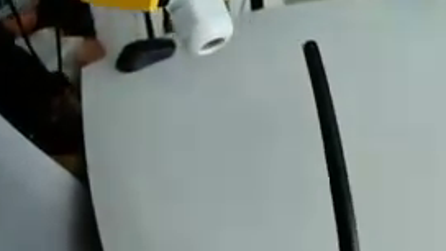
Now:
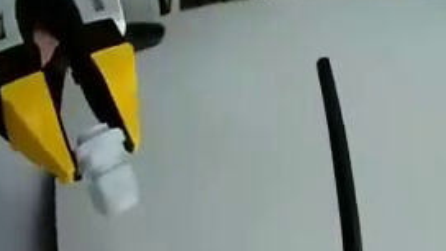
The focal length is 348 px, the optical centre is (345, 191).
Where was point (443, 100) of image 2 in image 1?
[444, 77]
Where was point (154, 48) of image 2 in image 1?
[164, 60]
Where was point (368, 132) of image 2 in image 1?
[384, 106]
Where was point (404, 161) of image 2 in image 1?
[422, 127]
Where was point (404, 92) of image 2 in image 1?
[408, 73]
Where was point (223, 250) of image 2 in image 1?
[272, 214]
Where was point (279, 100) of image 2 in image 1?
[297, 89]
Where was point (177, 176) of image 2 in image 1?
[214, 159]
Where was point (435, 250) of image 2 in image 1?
out of view
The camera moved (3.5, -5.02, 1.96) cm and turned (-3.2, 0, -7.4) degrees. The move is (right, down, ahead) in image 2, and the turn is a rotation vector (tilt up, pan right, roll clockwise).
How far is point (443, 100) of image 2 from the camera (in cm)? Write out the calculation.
Same point in image 1: (444, 77)
Lens distortion: too large to triangulate
Depth ≈ 43.9 cm
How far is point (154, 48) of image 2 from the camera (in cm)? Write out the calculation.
Same point in image 1: (164, 60)
Lens distortion: too large to triangulate
Depth ≈ 41.8 cm
